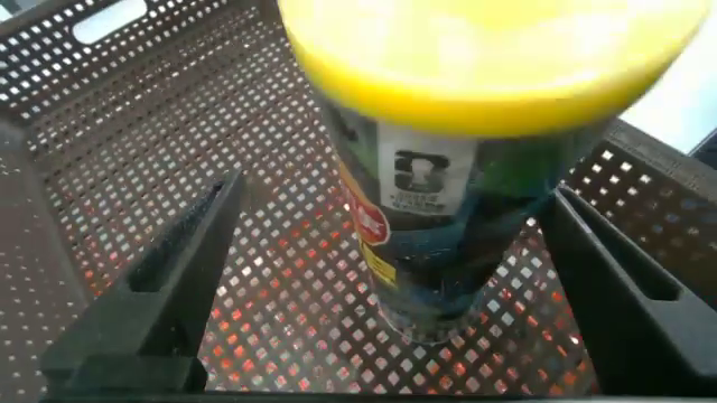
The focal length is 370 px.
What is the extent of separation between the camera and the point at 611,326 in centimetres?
8.4

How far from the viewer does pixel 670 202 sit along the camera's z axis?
202 mm

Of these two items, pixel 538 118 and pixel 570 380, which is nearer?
pixel 538 118

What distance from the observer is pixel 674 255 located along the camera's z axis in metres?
0.207

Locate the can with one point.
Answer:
(471, 168)

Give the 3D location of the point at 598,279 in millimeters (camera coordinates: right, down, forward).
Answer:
(59, 18, 89)

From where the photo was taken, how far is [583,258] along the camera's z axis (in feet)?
0.313

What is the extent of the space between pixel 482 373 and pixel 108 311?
205 millimetres

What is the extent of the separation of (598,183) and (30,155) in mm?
438

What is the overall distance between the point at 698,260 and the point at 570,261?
0.161m

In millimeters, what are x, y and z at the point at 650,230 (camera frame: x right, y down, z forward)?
(171, 14, 213)

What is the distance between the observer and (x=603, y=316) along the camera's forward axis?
0.087 metres

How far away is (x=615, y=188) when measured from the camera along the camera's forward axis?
8.67 inches

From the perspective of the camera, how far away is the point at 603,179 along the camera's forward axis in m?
0.223

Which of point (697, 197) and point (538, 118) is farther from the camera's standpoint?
point (697, 197)

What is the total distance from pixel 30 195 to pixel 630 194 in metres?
0.426

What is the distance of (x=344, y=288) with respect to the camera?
24.4 centimetres
